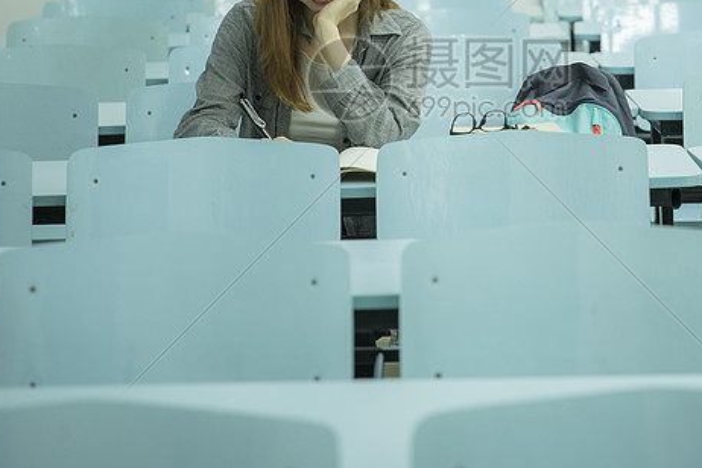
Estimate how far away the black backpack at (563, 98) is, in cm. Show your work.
Edges: (508, 114), (634, 123)
True size: about 29.6 cm
Size in pixels = sqrt((634 - 508)^2 + (123 - 114)^2) = 126 px
Focal length: about 1150 px
Distance from the camera = focal length * true size / size in pixels = 1150 * 29.6 / 126 = 270.2 cm
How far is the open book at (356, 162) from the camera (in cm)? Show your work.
Edges: (339, 161), (377, 161)
True size: about 7.3 cm
Size in pixels = 377 - 339 = 38 px
Distance from the camera = focal length * true size / size in pixels = 1150 * 7.3 / 38 = 220.9 cm
